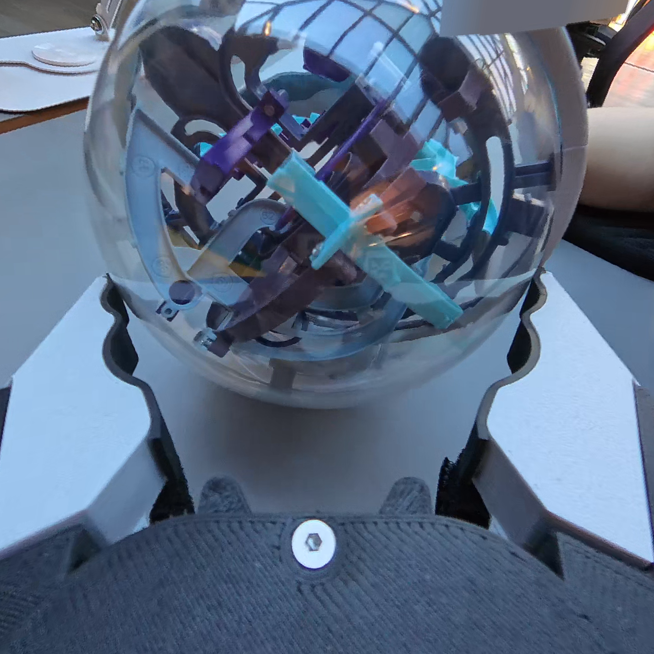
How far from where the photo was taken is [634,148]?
0.318 m

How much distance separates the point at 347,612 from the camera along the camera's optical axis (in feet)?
0.159

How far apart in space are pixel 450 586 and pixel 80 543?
0.175 ft

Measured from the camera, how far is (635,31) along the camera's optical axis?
1339 mm

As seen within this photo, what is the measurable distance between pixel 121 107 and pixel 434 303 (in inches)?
3.82

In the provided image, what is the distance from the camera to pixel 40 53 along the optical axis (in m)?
0.365

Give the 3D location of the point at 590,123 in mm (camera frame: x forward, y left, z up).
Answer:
(321, -243, 190)

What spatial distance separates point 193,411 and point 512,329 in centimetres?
22.3

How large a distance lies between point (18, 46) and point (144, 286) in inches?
19.90

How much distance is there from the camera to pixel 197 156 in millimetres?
89

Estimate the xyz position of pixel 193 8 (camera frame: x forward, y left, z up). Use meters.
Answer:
(0.079, 0.032, 0.076)

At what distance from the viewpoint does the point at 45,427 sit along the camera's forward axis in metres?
0.073

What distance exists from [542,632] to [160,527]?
0.049 meters

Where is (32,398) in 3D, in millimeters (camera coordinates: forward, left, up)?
(78, 61, -14)

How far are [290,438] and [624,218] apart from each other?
39.2cm

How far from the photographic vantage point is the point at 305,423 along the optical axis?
204 millimetres

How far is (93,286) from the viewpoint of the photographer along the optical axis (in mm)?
110

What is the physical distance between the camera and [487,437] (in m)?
0.071
